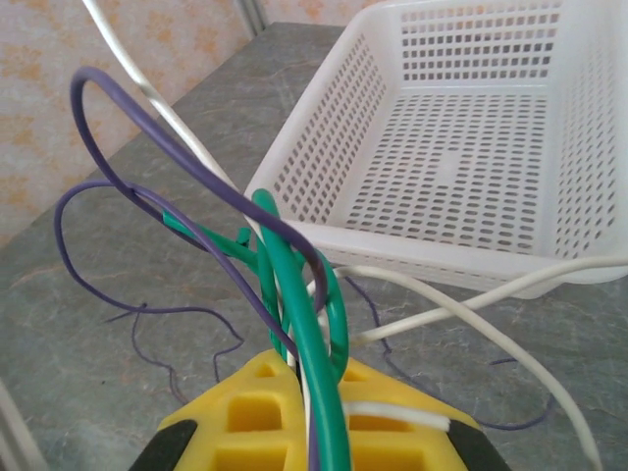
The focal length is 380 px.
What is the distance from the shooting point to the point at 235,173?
50.3 centimetres

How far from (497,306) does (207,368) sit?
0.254m

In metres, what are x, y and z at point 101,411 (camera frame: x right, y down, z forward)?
(-0.197, 0.163, 0.345)

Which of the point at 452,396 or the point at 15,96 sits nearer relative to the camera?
the point at 452,396

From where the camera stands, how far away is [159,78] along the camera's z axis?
687mm

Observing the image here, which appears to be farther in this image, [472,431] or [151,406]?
[151,406]

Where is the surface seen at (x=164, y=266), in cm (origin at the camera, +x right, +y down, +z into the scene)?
(-17.5, 3.9, 43.6)

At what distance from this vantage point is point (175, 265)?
43.2 centimetres

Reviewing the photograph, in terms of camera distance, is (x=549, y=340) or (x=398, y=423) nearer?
(x=398, y=423)

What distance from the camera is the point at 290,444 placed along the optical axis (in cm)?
5.8

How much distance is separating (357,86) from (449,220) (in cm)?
18.9

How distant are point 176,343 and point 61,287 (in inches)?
7.94

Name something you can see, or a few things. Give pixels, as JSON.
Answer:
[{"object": "white strand", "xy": [165, 110]}, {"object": "dark purple strand", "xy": [196, 167]}, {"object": "cables", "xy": [294, 285]}]

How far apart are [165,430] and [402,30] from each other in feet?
1.639

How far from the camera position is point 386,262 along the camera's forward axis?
0.308 meters

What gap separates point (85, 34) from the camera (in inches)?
22.75

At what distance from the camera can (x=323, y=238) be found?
260 millimetres

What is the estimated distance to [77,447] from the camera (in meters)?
0.331
